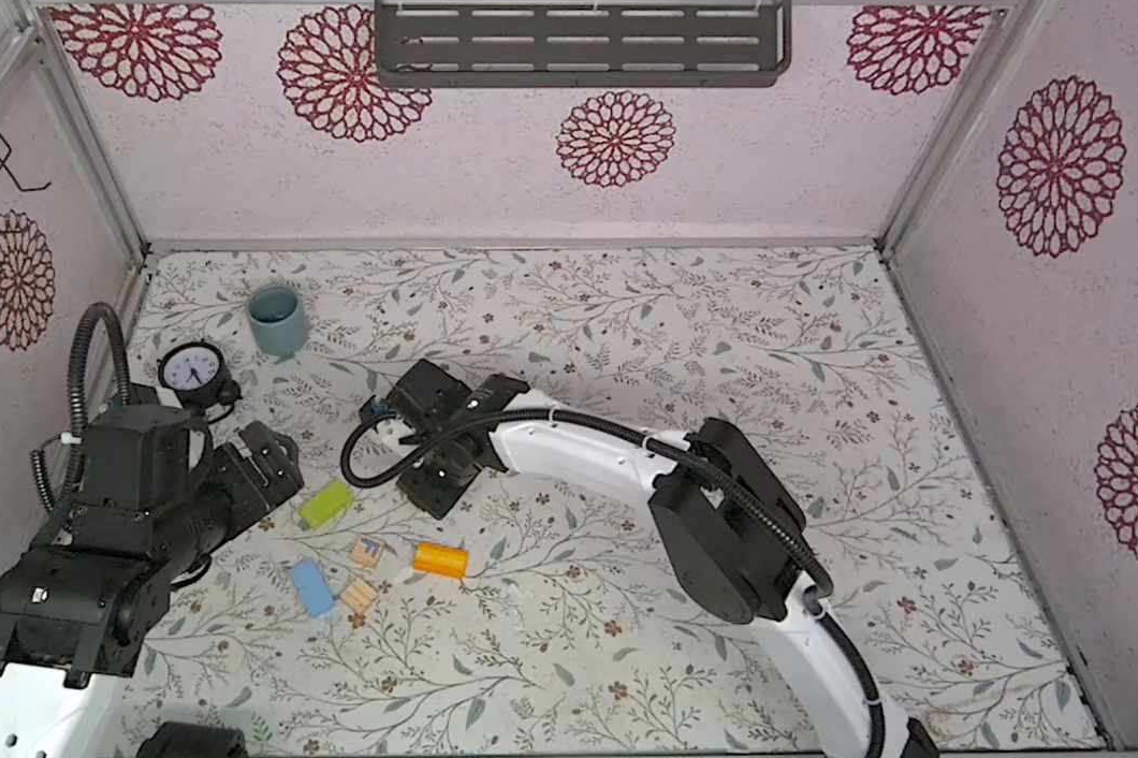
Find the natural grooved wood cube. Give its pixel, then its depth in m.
(359, 594), 0.879 m
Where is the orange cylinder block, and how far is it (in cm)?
(451, 563), 90.4 cm
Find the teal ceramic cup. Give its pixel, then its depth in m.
(280, 320), 1.056 m
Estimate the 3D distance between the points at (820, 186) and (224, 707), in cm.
106.6
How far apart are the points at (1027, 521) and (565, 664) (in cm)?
62.1
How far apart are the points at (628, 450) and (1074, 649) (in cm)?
68.2
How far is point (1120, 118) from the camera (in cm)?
84.8
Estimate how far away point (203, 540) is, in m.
0.580
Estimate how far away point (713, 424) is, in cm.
60.3
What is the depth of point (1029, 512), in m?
0.989
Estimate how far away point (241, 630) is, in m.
0.868
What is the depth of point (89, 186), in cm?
115.2
